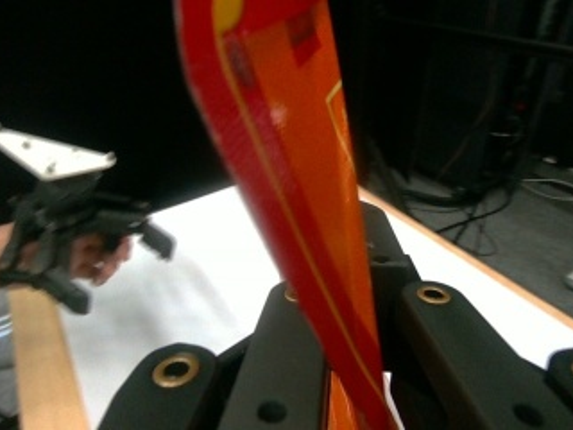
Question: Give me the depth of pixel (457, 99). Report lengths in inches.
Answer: 57.2 in

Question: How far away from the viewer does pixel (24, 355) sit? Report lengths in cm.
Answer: 48.4 cm

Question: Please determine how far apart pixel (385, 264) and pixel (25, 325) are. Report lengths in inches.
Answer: 23.1 in

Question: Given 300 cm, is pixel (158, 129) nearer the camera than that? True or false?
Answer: true

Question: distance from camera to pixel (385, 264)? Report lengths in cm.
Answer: 7.8 cm

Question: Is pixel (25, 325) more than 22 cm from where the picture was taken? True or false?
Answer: true

